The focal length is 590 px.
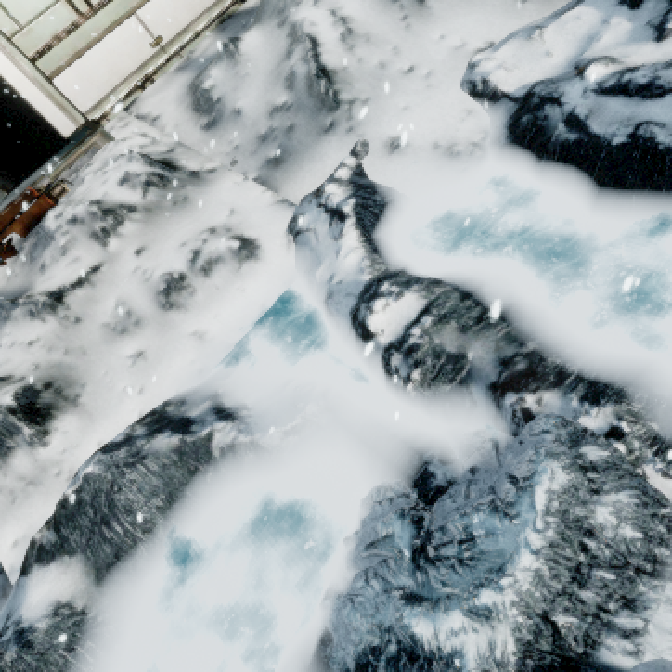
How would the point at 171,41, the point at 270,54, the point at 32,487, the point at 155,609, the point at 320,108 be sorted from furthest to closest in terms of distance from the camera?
the point at 171,41, the point at 270,54, the point at 320,108, the point at 32,487, the point at 155,609

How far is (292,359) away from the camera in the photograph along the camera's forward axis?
6324 millimetres

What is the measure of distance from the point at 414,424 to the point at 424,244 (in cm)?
218

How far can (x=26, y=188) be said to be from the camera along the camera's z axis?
9454mm

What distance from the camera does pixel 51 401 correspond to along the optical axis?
6.85 metres

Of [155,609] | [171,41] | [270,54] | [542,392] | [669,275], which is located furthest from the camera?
[171,41]

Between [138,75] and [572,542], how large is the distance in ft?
33.5

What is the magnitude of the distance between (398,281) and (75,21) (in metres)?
7.70

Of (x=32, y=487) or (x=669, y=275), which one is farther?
(x=32, y=487)

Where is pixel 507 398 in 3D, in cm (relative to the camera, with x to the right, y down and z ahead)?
(130, 45, 443)

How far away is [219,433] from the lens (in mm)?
5835

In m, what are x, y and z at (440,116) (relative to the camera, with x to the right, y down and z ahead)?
(1.32, -2.75, 7.04)

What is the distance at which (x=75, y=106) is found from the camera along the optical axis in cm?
1010

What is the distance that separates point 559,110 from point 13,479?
6.84 meters

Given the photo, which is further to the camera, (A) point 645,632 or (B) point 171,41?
(B) point 171,41

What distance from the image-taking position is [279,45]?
8.64 meters

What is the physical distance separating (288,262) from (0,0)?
6.39 metres

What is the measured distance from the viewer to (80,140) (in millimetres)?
9830

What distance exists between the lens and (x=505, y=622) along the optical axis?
11.1 feet

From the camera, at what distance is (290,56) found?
827 centimetres

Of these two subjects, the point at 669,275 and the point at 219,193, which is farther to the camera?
the point at 219,193

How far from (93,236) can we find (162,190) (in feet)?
3.49

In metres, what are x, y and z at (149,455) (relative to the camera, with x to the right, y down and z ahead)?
(-1.69, 1.06, 5.81)
